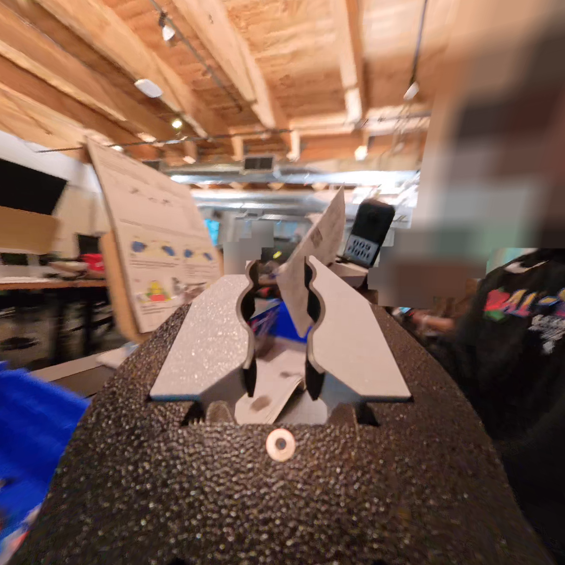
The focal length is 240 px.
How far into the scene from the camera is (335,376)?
0.068 m

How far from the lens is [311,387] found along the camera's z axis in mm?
77

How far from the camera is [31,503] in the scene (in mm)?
231

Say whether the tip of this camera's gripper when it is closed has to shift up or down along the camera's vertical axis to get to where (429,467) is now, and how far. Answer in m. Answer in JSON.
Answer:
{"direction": "down", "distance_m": 0.051}

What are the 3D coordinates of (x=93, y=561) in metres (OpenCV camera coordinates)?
(-0.029, 0.043, 0.036)

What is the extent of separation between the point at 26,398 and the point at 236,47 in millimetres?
3559

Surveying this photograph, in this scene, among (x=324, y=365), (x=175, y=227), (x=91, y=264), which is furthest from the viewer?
(x=91, y=264)

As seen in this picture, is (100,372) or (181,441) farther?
(100,372)

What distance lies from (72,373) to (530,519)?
0.728 metres

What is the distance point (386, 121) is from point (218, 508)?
14.402 feet

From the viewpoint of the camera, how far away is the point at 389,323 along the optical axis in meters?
0.087

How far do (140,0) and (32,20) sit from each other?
4.882ft

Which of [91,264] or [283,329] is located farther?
[91,264]

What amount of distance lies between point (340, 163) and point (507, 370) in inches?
164.62

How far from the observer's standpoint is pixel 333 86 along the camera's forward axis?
10.340ft

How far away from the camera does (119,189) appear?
1.650 feet

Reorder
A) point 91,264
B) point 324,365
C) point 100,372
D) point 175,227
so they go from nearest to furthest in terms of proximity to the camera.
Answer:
point 324,365, point 100,372, point 175,227, point 91,264

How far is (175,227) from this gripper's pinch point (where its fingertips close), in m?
0.542

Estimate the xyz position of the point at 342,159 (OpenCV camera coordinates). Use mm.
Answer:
(987, -2014, 3886)

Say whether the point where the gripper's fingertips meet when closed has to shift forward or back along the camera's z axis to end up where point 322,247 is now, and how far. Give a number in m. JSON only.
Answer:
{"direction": "forward", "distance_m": 0.024}

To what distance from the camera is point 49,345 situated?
2.090m

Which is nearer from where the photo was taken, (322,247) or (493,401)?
(322,247)

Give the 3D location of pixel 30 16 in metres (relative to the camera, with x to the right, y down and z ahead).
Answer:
(-2.839, -3.001, 2.670)

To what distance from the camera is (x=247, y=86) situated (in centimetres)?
291.1

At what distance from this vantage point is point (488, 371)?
350 millimetres

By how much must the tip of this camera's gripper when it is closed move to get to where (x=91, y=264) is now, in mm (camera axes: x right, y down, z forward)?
(-1432, -119, 1626)

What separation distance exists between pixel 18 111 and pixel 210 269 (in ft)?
22.183
